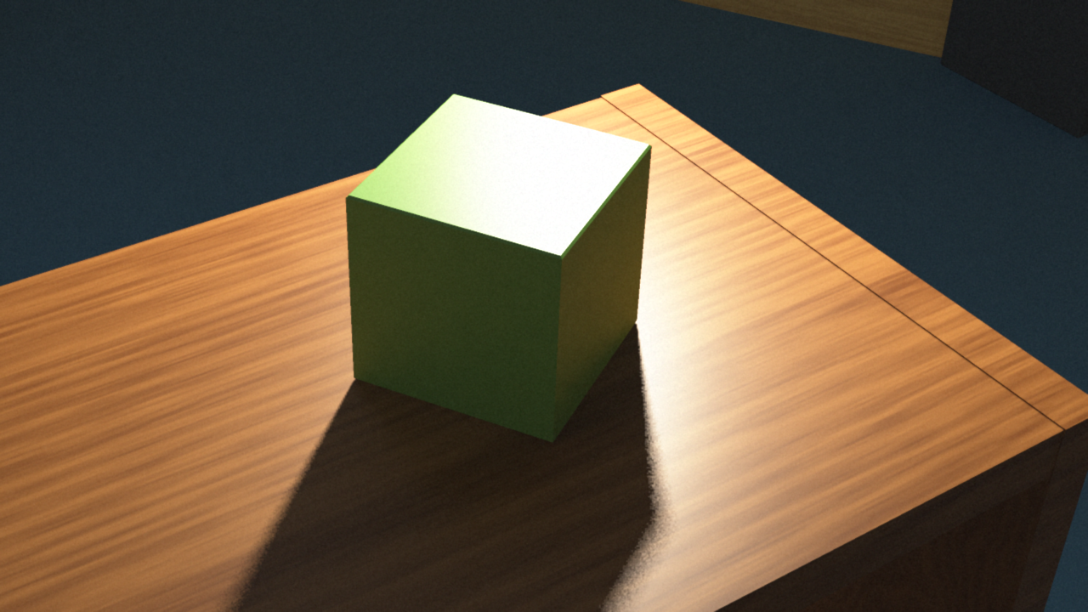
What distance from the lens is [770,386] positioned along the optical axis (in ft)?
1.41

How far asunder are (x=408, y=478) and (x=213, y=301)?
9.1 centimetres

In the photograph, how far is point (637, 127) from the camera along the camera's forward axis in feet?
1.75

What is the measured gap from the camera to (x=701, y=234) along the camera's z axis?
48.5 cm

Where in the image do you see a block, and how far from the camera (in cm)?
(497, 263), 38.2 cm

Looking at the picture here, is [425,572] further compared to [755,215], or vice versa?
[755,215]

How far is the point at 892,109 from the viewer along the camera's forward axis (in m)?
2.81

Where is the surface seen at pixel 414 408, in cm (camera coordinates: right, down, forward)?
(-3.3, 2.6, 41.6)

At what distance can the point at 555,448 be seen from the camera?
0.41 metres

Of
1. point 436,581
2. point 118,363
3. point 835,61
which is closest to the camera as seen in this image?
point 436,581

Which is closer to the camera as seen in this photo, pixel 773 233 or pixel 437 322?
pixel 437 322

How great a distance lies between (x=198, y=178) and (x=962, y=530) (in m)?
2.21

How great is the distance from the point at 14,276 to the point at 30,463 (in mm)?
2041

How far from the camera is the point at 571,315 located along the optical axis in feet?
1.28

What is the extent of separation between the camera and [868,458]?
1.333 feet

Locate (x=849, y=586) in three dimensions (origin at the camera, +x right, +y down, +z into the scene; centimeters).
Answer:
(9.7, 8.9, 51.9)

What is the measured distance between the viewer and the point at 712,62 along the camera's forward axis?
9.603ft

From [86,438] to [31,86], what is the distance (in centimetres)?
252.3
